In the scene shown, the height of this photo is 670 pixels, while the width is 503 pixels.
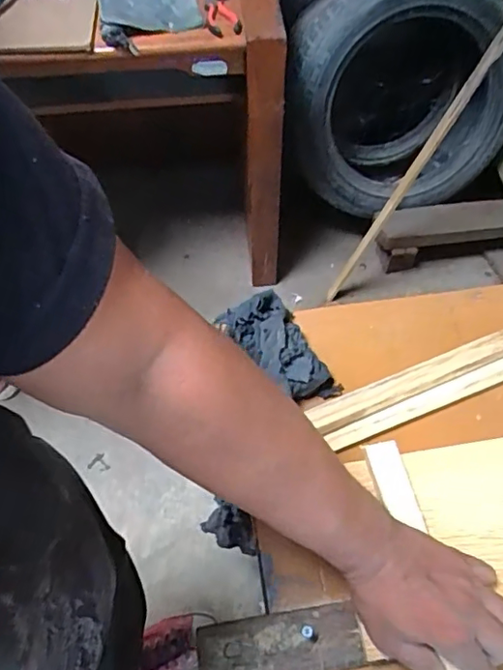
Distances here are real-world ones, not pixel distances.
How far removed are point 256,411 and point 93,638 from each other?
180 millimetres

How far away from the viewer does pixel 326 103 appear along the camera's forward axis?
1.354 meters

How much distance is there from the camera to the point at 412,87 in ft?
4.745

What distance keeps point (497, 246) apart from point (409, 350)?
3.570 feet

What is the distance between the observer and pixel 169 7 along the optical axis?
983 mm

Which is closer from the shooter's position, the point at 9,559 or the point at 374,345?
the point at 9,559

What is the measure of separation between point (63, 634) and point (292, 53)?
1304mm

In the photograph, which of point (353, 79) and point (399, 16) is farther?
point (353, 79)

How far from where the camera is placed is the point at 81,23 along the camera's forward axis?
96.1 centimetres

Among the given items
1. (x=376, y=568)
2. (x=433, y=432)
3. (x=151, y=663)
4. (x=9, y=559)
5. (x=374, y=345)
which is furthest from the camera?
(x=151, y=663)

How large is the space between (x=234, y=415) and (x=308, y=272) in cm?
139.1

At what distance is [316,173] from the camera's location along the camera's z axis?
1.438m

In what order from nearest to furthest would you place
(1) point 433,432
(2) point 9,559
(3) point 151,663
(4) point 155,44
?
(2) point 9,559, (1) point 433,432, (4) point 155,44, (3) point 151,663

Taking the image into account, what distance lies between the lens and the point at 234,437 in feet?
0.996

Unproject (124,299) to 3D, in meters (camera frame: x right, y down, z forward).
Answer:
(-0.057, -0.016, 0.254)

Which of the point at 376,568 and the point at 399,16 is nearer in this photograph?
the point at 376,568

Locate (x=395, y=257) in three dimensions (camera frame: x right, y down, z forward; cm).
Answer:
(40.1, -21.5, 155.8)

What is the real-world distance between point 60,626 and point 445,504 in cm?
33.5

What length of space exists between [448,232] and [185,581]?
1076 mm

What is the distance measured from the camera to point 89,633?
0.333 metres

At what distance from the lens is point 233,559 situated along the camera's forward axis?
49.23 inches

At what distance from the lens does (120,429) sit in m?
0.312

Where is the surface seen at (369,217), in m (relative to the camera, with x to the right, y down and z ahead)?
(0.311, -0.311, 1.478)
